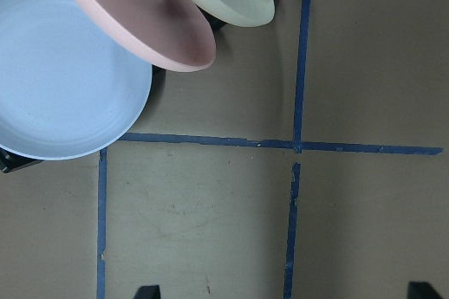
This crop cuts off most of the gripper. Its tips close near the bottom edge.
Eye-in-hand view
(1) left/right distance from the fingertips to the blue plate at (52, 66)
Solution: Close to 24.5 cm left.
(2) Would the jaws have to travel up or down in the wrist-cam image to be aimed directly at the blue plate at (52, 66)?
Solution: Go up.
(3) Question for the scene: gripper goes 20 cm ahead in its facing direction — is the blue plate at (52, 66) still beyond it?
Solution: Yes
